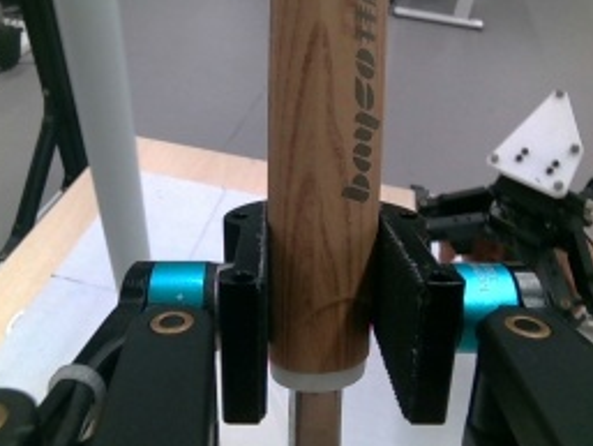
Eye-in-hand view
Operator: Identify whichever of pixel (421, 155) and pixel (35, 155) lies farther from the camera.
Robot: Pixel (421, 155) sits farther back.
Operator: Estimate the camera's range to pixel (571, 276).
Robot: The camera is 36 cm from pixel (571, 276).
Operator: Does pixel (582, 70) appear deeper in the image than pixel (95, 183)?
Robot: Yep.
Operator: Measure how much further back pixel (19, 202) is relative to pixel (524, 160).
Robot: That's about 109 cm.
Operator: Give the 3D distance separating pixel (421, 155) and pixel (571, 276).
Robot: About 151 cm apart.
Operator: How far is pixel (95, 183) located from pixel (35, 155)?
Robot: Roughly 128 cm in a straight line.
